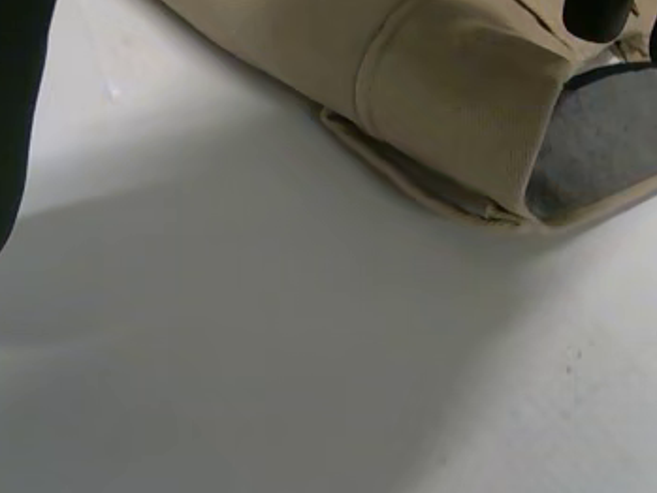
The camera sees the waistband at x=443, y=95 at a depth of 0.151 metres.
The Euclidean distance from the surface at x=622, y=121 to the waistband at x=443, y=95 measures 0.107 metres.
The estimated depth of the surface at x=497, y=392 from the camera is 0.147 metres.
The surface at x=270, y=132 is at a depth of 0.165 metres.
The depth at the surface at x=622, y=121 is 0.232 metres.
The distance between the camera and the surface at x=526, y=78 comes out to 0.146 metres.
